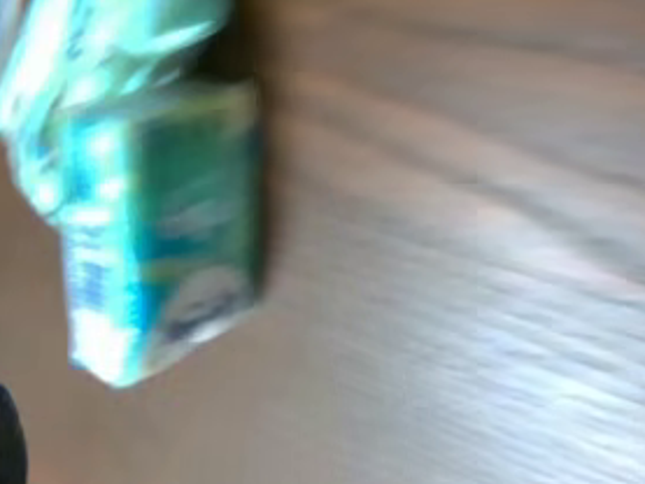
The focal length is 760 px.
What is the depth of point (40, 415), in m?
0.332
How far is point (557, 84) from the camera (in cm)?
16.9
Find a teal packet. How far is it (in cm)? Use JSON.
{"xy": [159, 164], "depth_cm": 19.3}
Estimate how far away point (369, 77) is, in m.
0.195
